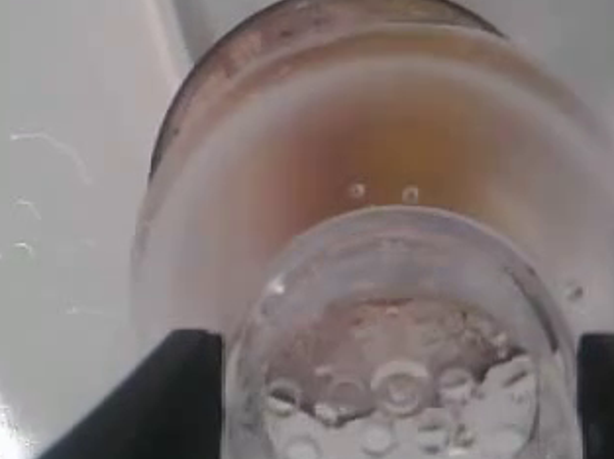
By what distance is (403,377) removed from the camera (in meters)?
0.111

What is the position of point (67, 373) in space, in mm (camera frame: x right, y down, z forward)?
(-81, 49, 348)

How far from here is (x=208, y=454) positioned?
4.45 inches

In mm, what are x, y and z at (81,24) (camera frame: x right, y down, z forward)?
(-78, -71, 336)

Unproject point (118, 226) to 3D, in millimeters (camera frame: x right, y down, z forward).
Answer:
(-65, -1, 342)

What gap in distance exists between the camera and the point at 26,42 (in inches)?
13.29

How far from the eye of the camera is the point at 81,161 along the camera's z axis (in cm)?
34.1

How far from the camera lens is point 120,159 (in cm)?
34.0

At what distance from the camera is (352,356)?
0.368 ft

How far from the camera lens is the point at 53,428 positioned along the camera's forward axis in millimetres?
350

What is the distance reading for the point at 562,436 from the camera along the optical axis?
0.111m

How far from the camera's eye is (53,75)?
1.110ft
